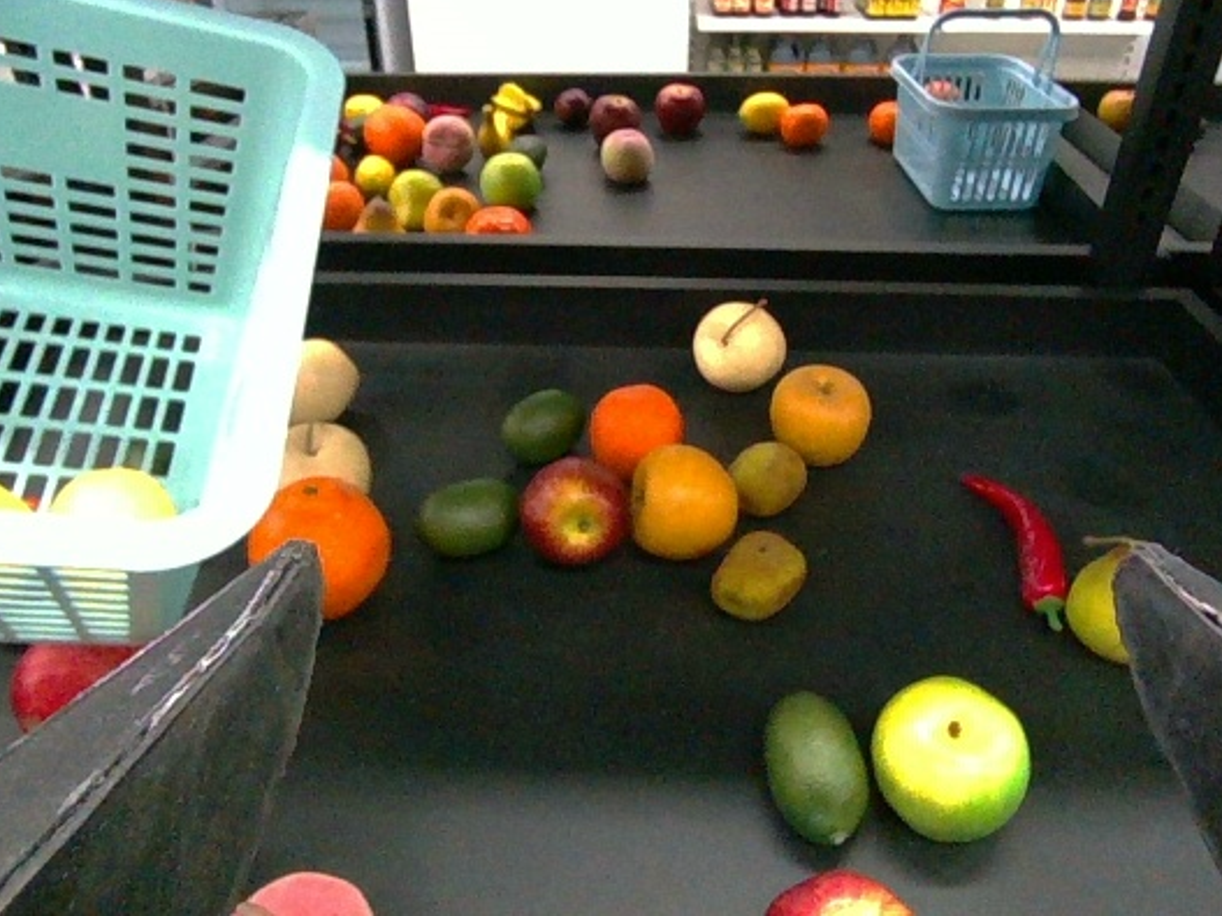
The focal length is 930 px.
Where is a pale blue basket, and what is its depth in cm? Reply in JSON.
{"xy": [977, 149], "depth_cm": 131.5}
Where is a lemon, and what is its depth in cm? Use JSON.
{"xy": [1090, 597], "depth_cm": 61.2}
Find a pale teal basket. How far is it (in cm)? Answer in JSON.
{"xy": [112, 151], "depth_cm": 48.5}
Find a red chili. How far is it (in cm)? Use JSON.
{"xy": [1039, 555], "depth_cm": 67.0}
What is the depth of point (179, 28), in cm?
44.5
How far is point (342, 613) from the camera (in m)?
0.622
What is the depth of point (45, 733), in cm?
6.8
